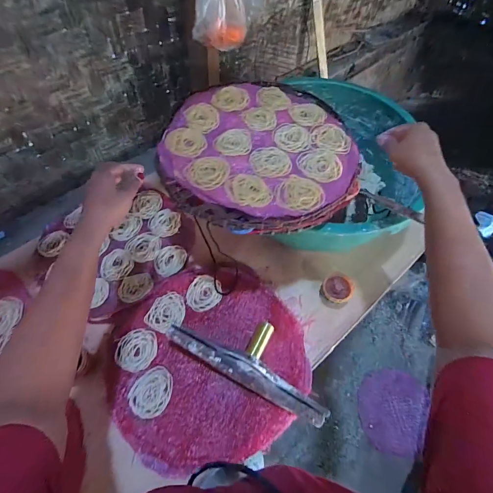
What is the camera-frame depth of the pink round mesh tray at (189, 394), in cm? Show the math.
Opposite edges: (184, 270), (184, 472)
Actual size parallel to the image plane ≈ 39.6 cm
Size in the image = 472 - 270 = 202 px
Focal length ≈ 300 px
Distance from the camera = focal length · actual size / size in the image = 300 · 39.6 / 202 = 58.8 cm
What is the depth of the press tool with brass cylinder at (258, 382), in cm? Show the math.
Opposite edges: (170, 325), (329, 416)
Actual size parallel to the image plane ≈ 34.4 cm
Size in the image = √((329 - 170)² + (416 - 325)²) = 183 px
Distance from the camera = focal length · actual size / size in the image = 300 · 34.4 / 183 = 56.4 cm
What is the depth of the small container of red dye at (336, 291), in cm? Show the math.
Opposite edges: (319, 291), (353, 291)
Actual size parallel to the image plane ≈ 7.4 cm
Size in the image = 353 - 319 = 34 px
Distance from the camera = focal length · actual size / size in the image = 300 · 7.4 / 34 = 65.3 cm
